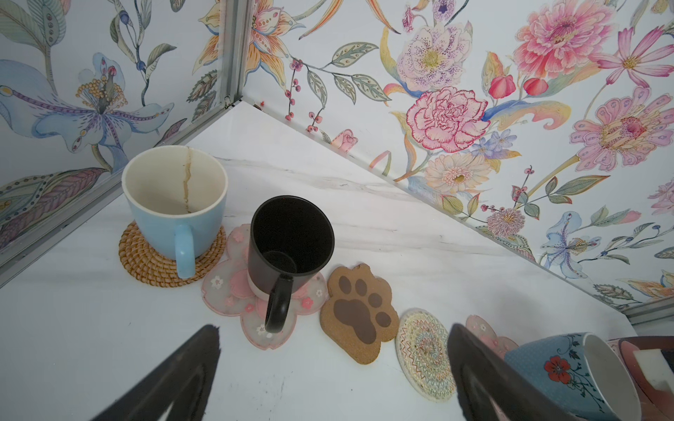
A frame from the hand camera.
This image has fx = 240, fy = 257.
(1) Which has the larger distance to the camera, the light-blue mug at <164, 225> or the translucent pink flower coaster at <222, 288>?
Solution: The translucent pink flower coaster.
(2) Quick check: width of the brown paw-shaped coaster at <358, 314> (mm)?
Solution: About 112 millimetres.
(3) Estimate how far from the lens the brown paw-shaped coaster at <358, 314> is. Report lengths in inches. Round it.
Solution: About 13 inches.
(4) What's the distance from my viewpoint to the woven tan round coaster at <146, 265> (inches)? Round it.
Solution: About 10 inches.
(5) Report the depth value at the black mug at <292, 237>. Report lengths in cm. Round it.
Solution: About 31 centimetres.
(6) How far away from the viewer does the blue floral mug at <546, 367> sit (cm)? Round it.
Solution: About 28 centimetres.
